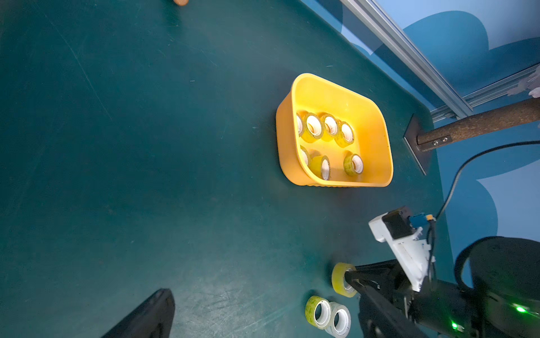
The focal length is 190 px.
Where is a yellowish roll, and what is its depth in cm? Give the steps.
Location: (344, 139)
Edges: (342, 147), (347, 123)
Span in the image = √((347 − 342)² + (147 − 123)²) = 25 px
Physical span ≈ 4.8 cm
Distance from the camera = focal length × physical span ÷ span in the image = 190 × 4.8 ÷ 25 = 36.5 cm
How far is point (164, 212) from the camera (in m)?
0.216
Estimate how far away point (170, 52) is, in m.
0.250
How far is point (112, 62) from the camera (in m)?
0.215
